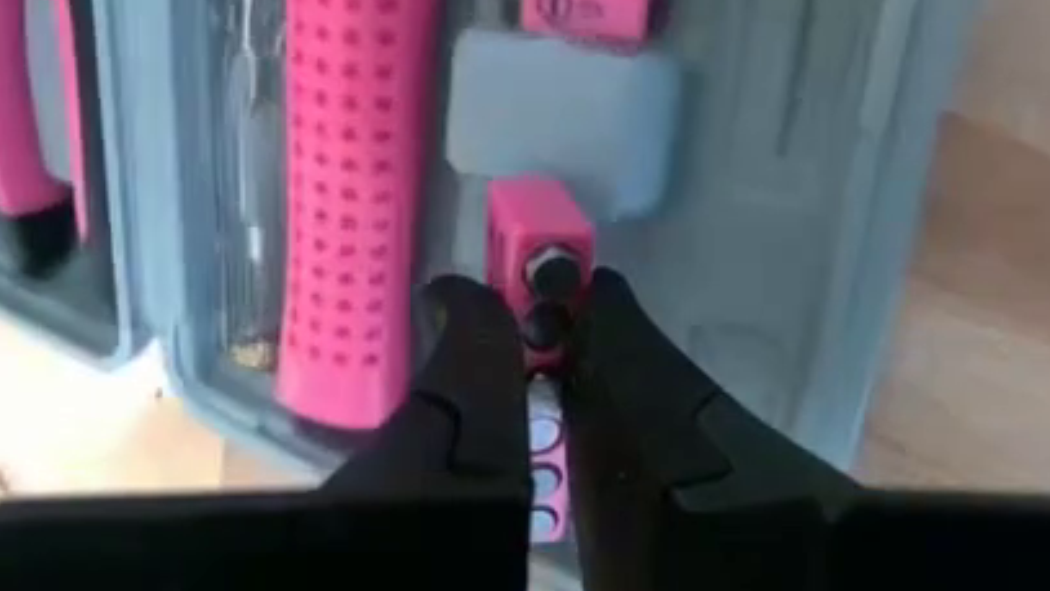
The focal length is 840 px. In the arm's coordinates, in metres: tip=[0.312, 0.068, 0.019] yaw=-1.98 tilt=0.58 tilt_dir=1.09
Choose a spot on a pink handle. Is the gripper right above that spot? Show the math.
Pink handle: pixel (357, 91)
Where the gripper would land: (623, 274)
Offset right in the picture: about -0.035 m
Offset up in the picture: about 0.027 m
Picture right, in the arm's axes = (cos(yaw), sin(yaw)) = (cos(-1.98), sin(-1.98)) = (-0.398, -0.917)
Picture up, in the arm's axes = (-sin(yaw), cos(yaw)) = (0.917, -0.398)
Move = offset right * picture right + offset up * picture up = -0.035 * (-0.398, -0.917) + 0.027 * (0.917, -0.398) = (0.039, 0.021) m
New position = tip + move = (0.312, 0.068) + (0.039, 0.021) = (0.351, 0.089) m
Length of the move = sqrt(0.039^2 + 0.021^2) = 0.044 m
Lined up (within 0.02 m)? 0.044 >= 0.02, so no
